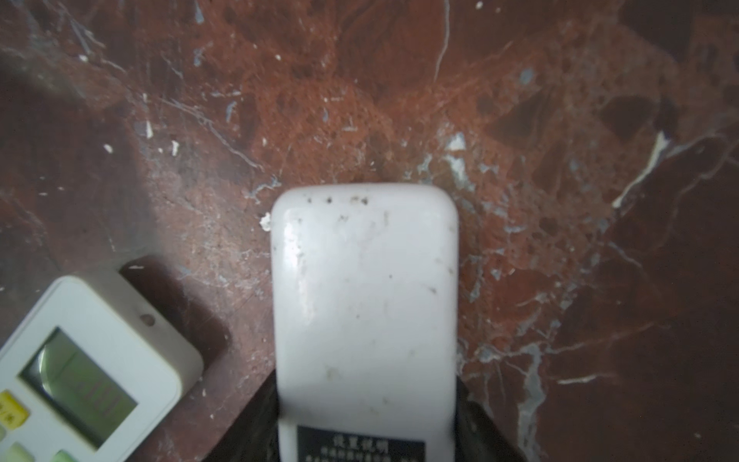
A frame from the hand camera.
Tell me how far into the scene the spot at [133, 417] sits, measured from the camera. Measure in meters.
0.088 meters from the camera.
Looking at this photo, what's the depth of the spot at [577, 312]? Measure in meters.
Looks like 0.094 meters.
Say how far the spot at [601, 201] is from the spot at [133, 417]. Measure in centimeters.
Roughly 17.5 centimeters in a straight line.
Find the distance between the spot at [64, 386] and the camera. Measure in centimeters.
The camera is 8.8 centimeters from the spot at [64, 386].
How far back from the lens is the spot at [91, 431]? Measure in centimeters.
Its depth is about 8.9 centimeters.
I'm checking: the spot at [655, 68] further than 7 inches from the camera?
No.
